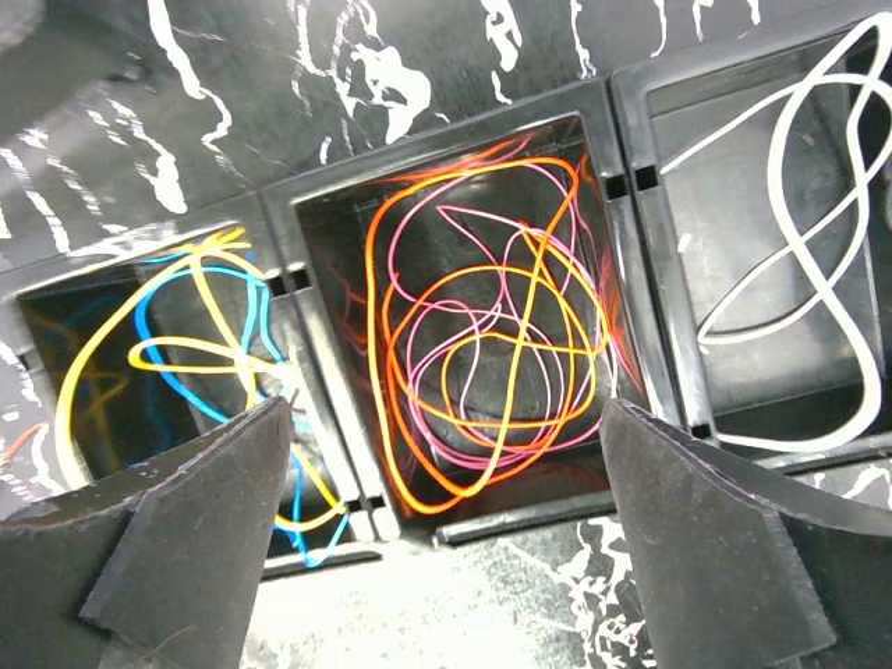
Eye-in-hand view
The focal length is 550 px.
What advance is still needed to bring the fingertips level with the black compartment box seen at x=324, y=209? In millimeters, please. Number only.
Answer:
86
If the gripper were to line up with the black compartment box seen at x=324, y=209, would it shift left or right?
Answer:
left
